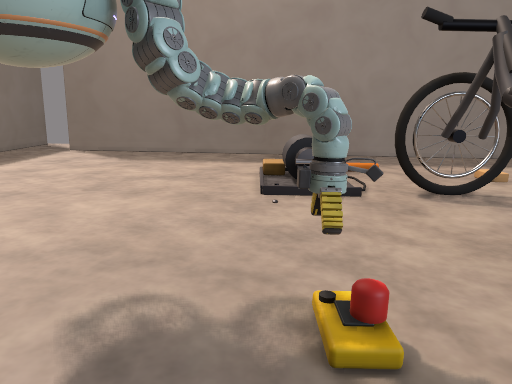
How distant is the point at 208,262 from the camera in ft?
3.637

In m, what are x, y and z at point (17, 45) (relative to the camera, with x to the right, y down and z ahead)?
(-0.408, -0.250, 0.652)

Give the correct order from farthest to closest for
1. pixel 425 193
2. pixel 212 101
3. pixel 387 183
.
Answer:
pixel 387 183
pixel 425 193
pixel 212 101

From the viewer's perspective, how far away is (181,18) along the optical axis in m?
0.723

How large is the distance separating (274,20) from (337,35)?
604 mm

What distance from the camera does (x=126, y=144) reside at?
3.780 meters

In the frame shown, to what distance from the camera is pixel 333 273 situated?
1.051 m

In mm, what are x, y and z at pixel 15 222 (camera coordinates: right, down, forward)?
(-911, 116, 1445)

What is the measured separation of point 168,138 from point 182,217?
236.7cm

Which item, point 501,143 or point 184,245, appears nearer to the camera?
point 184,245

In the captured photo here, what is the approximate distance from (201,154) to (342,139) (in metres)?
3.092

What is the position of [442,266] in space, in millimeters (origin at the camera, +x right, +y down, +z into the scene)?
(545, 218, 1115)

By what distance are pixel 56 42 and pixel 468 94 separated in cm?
183.0

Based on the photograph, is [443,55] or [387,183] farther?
[443,55]

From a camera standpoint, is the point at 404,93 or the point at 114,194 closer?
the point at 114,194

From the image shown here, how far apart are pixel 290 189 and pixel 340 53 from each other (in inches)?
84.70

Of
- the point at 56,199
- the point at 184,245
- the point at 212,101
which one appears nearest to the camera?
the point at 212,101

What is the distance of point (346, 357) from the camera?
0.651 meters

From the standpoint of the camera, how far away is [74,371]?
64.3cm

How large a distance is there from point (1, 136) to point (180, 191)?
251.1cm

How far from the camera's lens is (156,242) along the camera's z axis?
126.3 cm

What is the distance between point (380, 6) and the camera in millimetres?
3507

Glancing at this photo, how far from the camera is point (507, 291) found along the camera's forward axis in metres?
0.966
